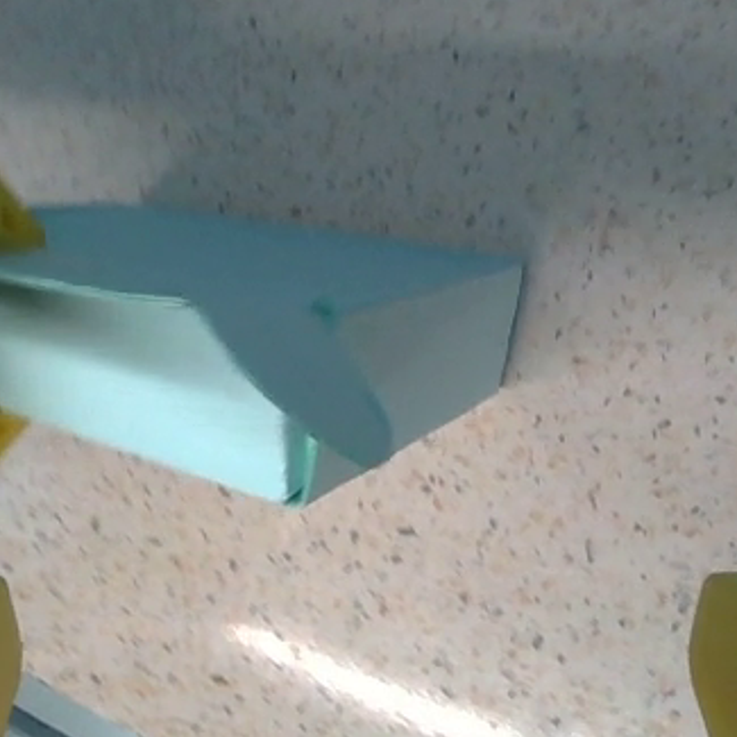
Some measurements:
Operator check: the teal box seen at (x=261, y=359) left or right of TCP? Reply in plain English.
Answer:
Left, no doubt.
Determine the axial distance between the fingertips and the teal box seen at (x=261, y=359). Give it in inches. Reply in plain English.
Answer:
I'd say 3.0 inches.
